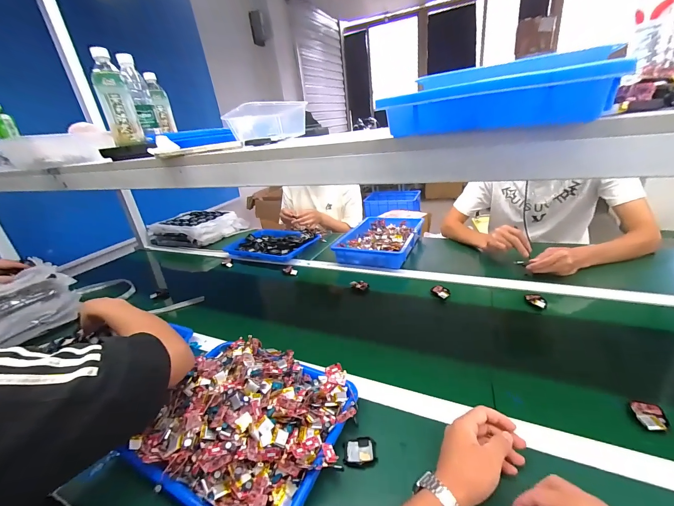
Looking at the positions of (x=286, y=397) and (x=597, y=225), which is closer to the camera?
(x=286, y=397)

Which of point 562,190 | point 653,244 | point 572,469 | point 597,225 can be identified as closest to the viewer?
point 572,469

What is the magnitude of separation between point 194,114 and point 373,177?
1996mm

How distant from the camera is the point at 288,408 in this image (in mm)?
441

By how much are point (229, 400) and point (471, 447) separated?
1.088 feet

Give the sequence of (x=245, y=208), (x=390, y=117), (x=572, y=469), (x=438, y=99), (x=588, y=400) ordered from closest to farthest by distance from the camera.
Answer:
(x=438, y=99)
(x=390, y=117)
(x=572, y=469)
(x=588, y=400)
(x=245, y=208)

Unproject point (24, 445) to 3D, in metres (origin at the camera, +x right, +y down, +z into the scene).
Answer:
(-0.327, 0.201, 0.311)

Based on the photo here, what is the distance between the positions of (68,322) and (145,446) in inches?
25.64

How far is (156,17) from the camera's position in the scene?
5.201ft

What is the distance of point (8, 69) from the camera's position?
990 millimetres

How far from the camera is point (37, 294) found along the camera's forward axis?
0.76 metres

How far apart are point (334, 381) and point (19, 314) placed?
0.78m

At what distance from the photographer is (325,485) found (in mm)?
390

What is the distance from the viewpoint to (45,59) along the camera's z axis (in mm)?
1118

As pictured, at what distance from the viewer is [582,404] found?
45.7cm

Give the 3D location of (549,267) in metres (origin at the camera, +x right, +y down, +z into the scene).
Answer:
(0.538, 0.035, 0.752)

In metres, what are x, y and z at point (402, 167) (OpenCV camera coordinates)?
(0.082, -0.107, 0.370)

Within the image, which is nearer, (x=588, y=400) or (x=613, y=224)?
(x=588, y=400)

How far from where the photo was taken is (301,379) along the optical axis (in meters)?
0.52

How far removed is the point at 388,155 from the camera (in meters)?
0.37

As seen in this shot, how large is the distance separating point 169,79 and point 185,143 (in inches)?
60.04

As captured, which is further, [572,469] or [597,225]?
[597,225]

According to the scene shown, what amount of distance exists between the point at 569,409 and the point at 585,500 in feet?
0.65
